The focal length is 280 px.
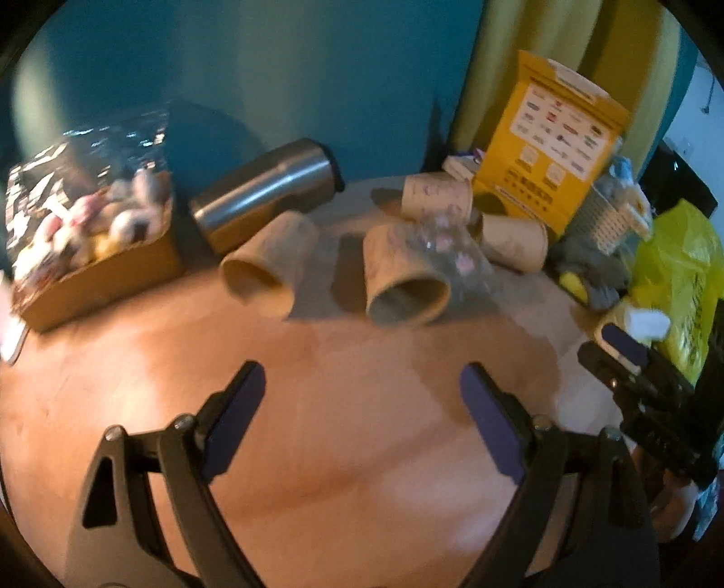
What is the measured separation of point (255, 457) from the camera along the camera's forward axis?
16.9 centimetres

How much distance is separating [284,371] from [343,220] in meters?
0.195

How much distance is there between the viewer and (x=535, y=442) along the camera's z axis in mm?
64

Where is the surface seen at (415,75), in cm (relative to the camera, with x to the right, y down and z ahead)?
(7.4, -29.5, 28.1)

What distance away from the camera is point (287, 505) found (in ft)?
0.495

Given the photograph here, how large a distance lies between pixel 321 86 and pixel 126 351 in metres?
0.353

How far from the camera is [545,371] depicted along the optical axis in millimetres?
242

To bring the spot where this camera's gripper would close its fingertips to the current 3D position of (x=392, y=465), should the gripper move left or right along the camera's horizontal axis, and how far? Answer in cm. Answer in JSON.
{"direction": "right", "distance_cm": 2.5}

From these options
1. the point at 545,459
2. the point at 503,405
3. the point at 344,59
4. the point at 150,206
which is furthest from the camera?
the point at 344,59

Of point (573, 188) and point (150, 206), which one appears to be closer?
point (150, 206)

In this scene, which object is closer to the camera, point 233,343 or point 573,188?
point 233,343

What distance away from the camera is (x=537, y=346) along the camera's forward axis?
25.9 cm

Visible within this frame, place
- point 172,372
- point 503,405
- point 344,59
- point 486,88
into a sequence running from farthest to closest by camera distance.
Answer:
point 486,88
point 344,59
point 172,372
point 503,405

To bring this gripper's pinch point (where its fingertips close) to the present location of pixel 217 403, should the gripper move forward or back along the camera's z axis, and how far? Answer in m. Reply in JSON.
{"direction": "back", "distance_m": 0.050}

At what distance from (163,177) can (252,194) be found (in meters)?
0.115

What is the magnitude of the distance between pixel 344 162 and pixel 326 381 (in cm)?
29.3

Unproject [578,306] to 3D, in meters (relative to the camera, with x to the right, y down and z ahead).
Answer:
(0.304, 0.016, 0.300)

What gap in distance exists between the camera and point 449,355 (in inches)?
9.52

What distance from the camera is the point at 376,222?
0.335m

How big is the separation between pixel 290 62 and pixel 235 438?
337mm

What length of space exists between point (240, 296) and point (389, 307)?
139mm

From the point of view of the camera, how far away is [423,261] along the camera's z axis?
0.215m

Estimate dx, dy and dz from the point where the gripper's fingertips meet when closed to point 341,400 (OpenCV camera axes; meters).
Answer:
(-0.015, 0.047, 0.076)

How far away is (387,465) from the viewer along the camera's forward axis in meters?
0.180

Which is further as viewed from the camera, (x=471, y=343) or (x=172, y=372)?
(x=471, y=343)

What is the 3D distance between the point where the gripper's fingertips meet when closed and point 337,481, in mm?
108

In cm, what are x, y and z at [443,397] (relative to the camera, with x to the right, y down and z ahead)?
(7.0, 8.7, 21.8)
